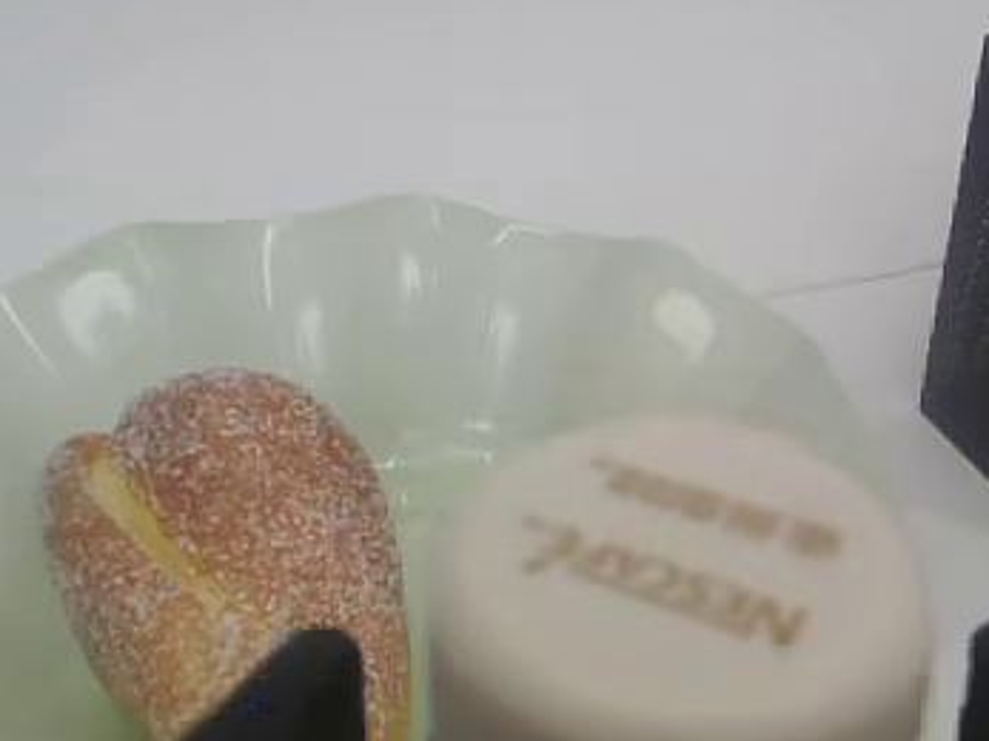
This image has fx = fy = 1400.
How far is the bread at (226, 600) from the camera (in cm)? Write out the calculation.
Physical size ≈ 5.9 cm
Edge pixels: (70, 620), (401, 579)
Apparent size = √((401 - 70)² + (620 - 579)²) = 334 px
Depth = focal length × physical size / apparent size = 1400 × 5.9 / 334 = 24.7 cm
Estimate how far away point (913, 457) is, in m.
0.377
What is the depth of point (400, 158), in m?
0.523
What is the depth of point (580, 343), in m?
0.356
